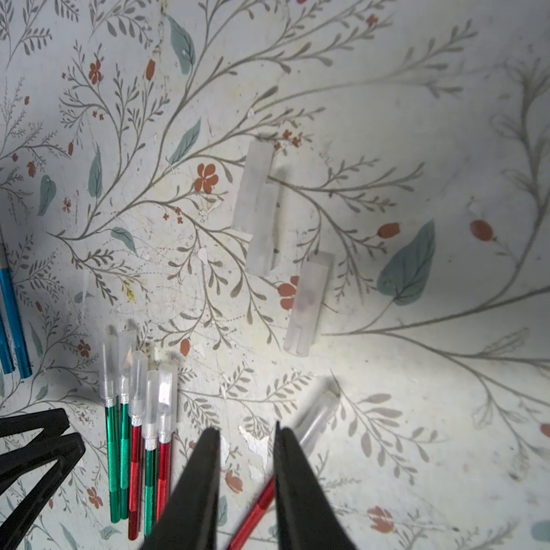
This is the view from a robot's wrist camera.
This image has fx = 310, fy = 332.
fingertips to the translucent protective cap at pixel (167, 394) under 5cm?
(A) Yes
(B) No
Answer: (B) No
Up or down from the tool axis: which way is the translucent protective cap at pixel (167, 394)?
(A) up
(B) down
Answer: (B) down
